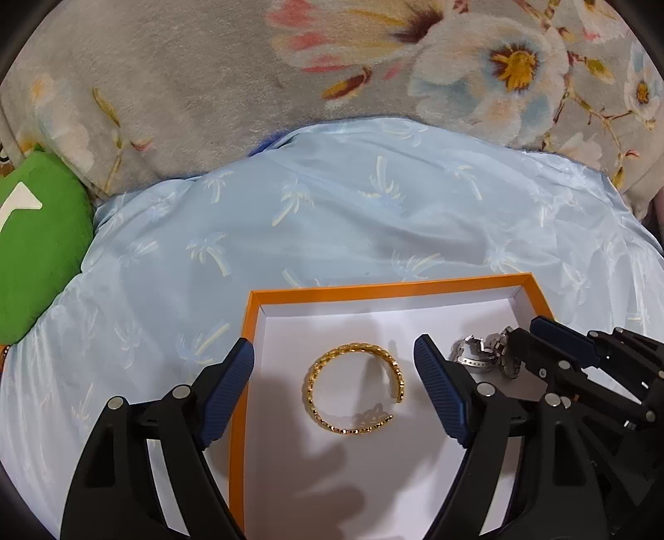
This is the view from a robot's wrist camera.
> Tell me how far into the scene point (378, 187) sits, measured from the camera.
21.7 cm
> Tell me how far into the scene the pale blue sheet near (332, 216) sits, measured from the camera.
21.5 cm
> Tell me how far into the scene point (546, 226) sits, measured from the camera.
19.0 cm
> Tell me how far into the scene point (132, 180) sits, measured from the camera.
26.7 cm
